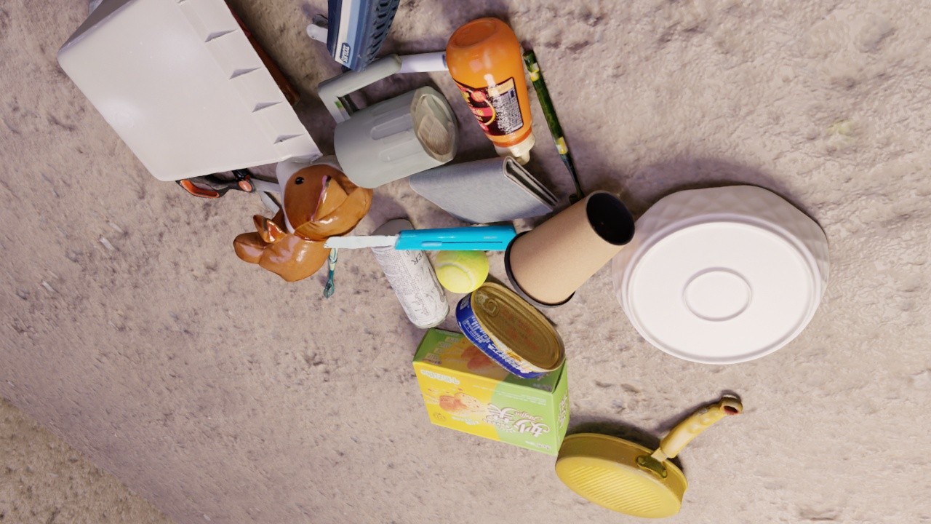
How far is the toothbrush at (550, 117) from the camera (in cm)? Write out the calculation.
Edge pixels: (528, 50), (578, 200)
True size across the view: about 15.6 cm
Apparent size = sqrt((578 - 528)^2 + (200 - 50)^2) = 158 px
Focal length: about 670 px
Depth = focal length * true size / apparent size = 670 * 15.6 / 158 = 66.2 cm
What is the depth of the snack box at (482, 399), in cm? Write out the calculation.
Edge pixels: (413, 369), (570, 412)
True size across the view: about 23.5 cm
Apparent size = sqrt((570 - 413)^2 + (412 - 369)^2) = 163 px
Depth = focal length * true size / apparent size = 670 * 23.5 / 163 = 96.6 cm
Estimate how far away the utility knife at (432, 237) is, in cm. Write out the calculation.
Edge pixels: (328, 238), (514, 237)
True size across the view: about 21.2 cm
Apparent size = sqrt((514 - 328)^2 + (238 - 237)^2) = 186 px
Depth = focal length * true size / apparent size = 670 * 21.2 / 186 = 76.4 cm
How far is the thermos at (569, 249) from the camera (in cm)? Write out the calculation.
Edge pixels: (518, 293), (616, 197)
True size across the view: about 14.4 cm
Apparent size = sqrt((616 - 518)^2 + (293 - 197)^2) = 137 px
Depth = focal length * true size / apparent size = 670 * 14.4 / 137 = 70.4 cm
